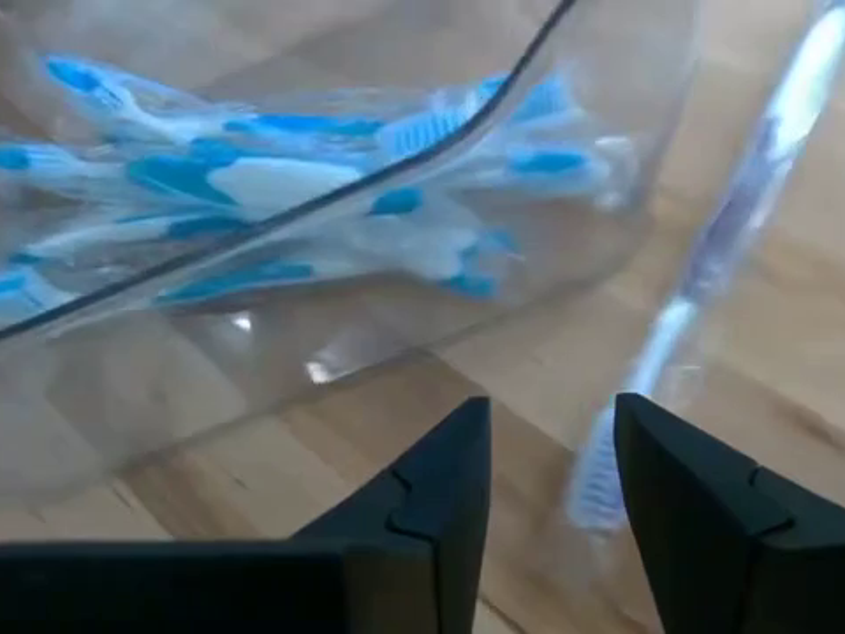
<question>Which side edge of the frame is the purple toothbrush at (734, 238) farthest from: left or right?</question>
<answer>left</answer>
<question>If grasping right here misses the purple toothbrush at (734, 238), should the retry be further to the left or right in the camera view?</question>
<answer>right</answer>
